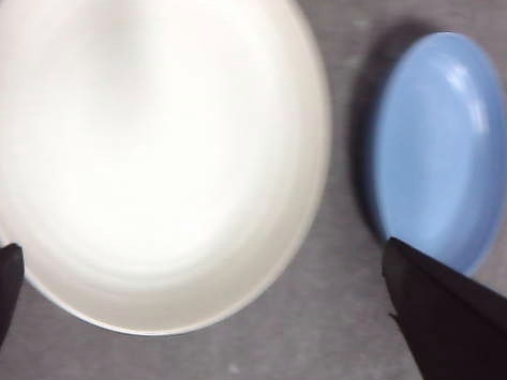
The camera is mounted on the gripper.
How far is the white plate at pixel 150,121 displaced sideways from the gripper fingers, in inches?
1 inch left.
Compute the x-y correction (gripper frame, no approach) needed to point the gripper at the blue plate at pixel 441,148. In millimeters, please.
Move the gripper 198 millimeters right and 82 millimeters down.
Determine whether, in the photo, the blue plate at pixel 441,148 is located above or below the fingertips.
The blue plate at pixel 441,148 appears above the fingertips in the photo.
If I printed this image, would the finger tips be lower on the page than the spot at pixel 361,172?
Yes.
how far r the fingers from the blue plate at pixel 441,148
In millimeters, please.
352 millimeters.
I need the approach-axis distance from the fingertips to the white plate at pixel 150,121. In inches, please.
5 inches.
